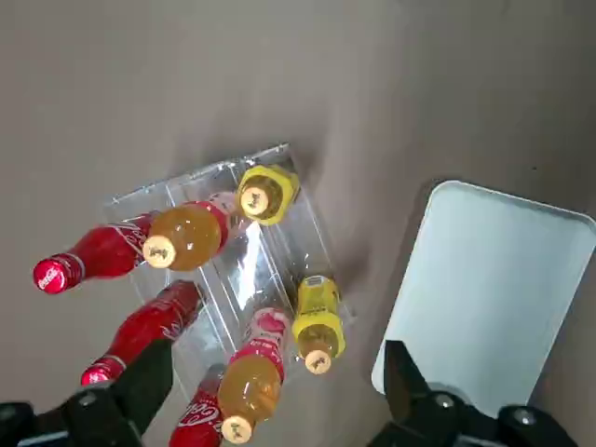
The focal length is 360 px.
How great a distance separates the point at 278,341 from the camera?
45.6cm

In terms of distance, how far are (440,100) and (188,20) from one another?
15.76 inches

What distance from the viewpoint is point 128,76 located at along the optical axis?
566 mm

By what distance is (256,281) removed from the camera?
60.9cm

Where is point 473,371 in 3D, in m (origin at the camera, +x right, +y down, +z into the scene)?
(0.297, 0.243, 0.612)

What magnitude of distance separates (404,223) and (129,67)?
499 mm

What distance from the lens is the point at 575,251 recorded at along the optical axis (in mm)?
565

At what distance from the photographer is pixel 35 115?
1.927 feet

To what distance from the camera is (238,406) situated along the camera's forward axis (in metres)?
0.351

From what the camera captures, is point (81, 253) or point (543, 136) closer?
point (81, 253)

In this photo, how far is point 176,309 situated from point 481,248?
1.530ft

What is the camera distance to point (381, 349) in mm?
613

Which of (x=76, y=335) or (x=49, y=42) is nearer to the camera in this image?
(x=49, y=42)

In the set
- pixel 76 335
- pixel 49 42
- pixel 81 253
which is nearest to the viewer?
pixel 81 253

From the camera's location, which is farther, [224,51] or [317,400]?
[317,400]

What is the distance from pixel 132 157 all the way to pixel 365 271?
1.396 feet

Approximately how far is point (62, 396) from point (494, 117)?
0.898 metres

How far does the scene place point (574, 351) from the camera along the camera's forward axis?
23.41 inches

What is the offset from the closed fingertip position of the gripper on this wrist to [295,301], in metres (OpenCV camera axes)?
(0.002, 0.072, 0.457)

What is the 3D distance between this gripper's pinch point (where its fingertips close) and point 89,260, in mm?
218

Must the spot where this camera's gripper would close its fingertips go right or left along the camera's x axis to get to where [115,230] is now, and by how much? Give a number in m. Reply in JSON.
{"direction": "left", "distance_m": 0.163}

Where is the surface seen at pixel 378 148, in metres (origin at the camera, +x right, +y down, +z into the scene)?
(0.123, -0.125, 0.561)

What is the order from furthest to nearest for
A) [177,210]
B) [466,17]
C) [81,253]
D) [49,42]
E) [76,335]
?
[76,335], [49,42], [466,17], [177,210], [81,253]

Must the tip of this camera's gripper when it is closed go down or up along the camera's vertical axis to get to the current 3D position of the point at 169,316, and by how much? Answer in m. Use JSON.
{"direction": "down", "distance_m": 0.044}

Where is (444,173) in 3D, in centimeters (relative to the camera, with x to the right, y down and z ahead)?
(22.6, -8.6, 56.0)

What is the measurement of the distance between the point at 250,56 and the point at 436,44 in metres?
0.277

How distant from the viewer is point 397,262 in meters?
0.591
